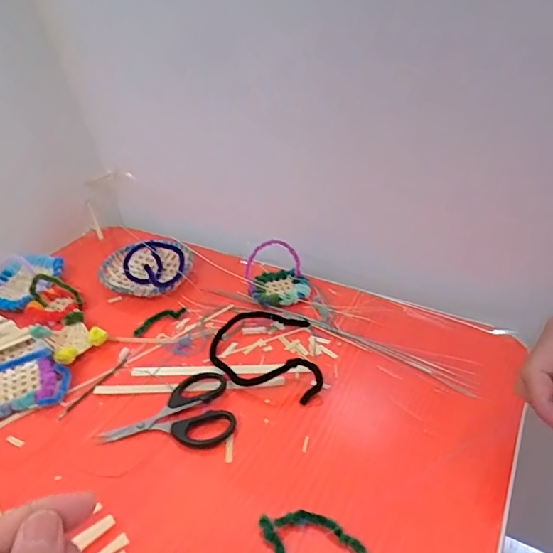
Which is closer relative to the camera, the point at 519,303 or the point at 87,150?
the point at 519,303

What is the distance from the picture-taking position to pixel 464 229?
1.526 ft

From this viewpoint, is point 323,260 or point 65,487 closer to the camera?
point 65,487

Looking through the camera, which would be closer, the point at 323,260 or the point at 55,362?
the point at 55,362

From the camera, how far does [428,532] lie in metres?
0.308

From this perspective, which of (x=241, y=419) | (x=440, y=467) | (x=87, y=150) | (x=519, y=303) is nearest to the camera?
(x=440, y=467)

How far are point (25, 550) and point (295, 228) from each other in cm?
45.9

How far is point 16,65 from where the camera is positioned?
1.895 feet

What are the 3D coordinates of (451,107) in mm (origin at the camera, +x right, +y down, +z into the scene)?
(104, -100, 276)

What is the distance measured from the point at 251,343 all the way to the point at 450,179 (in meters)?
0.240

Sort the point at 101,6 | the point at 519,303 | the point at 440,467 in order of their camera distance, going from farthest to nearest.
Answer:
the point at 519,303 → the point at 101,6 → the point at 440,467

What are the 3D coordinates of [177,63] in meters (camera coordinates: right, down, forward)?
(-0.103, -0.221, 0.481)

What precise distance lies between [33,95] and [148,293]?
308 millimetres

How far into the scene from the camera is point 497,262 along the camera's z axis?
503 mm

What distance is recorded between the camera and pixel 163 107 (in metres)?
0.552

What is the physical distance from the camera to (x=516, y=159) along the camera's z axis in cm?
33.7

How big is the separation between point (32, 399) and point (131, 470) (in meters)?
0.125

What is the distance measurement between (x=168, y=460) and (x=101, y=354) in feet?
0.524

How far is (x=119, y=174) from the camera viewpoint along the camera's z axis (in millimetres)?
692

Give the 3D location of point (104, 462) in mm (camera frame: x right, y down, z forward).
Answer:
(-136, 146, 365)

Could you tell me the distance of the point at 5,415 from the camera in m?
0.405

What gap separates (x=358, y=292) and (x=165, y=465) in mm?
274

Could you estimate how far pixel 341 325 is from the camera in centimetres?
48.3
